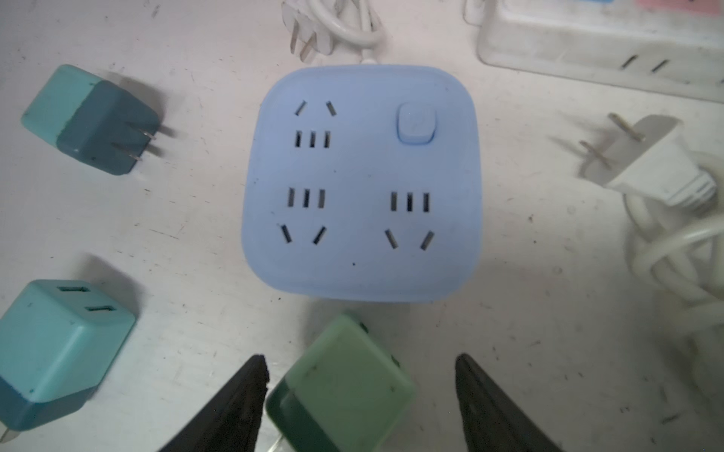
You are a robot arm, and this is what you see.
the surface at x=274, y=55 camera range = 15.7 centimeters
line length the surface at x=193, y=283 to the surface at x=422, y=38 = 18.2 centimeters
the surface at x=91, y=396 depth from viewpoint = 12.2 centimeters
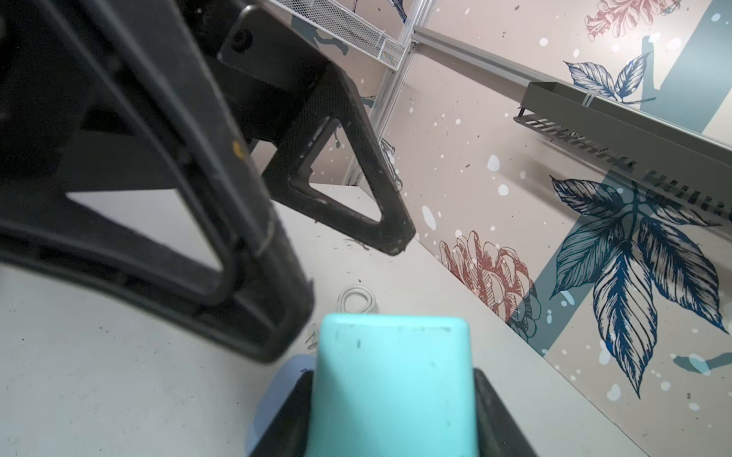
the surface at x=621, y=71 camera range = 52.1 centimeters
line length the surface at x=60, y=359 to the surface at x=535, y=366 = 62.4 centimeters
the surface at x=45, y=442 depth from viewpoint = 25.9 centimeters
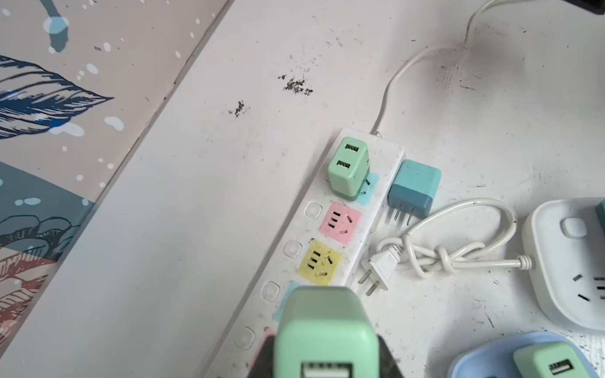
the surface at x=182, y=287 camera range = 34.8 centimeters
line length the surface at x=524, y=184 to the surface at x=91, y=370 = 48.8 centimeters
the surface at x=400, y=306 depth from viewpoint = 27.1 centimeters
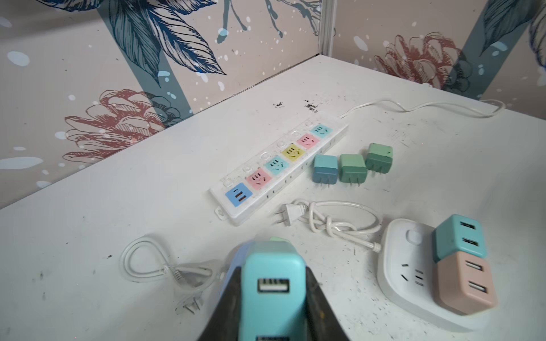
the surface at x=103, y=233 camera range = 32.5 centimeters
line length the surface at x=424, y=291 to the surface at x=103, y=233 = 46.6 centimeters
the surface at x=430, y=172 depth from viewpoint = 34.0 centimeters
